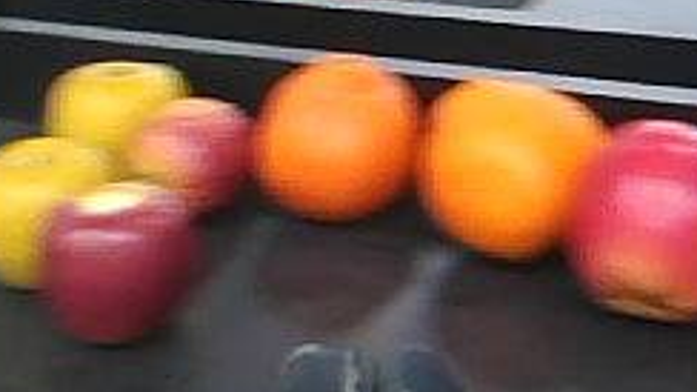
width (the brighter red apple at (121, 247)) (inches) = 3.0
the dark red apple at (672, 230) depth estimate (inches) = 24.9
